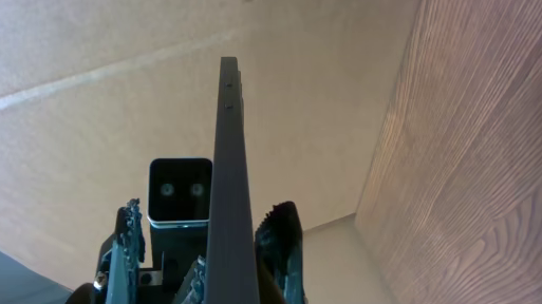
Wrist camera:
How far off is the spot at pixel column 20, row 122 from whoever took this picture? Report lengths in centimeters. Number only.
39.1
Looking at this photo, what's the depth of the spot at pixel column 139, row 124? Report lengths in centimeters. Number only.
46.6
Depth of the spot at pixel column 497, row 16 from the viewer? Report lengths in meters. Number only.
0.382
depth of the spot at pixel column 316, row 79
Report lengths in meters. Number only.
0.531
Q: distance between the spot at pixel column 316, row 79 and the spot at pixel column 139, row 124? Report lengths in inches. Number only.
10.6
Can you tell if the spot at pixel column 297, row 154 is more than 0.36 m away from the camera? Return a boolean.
True
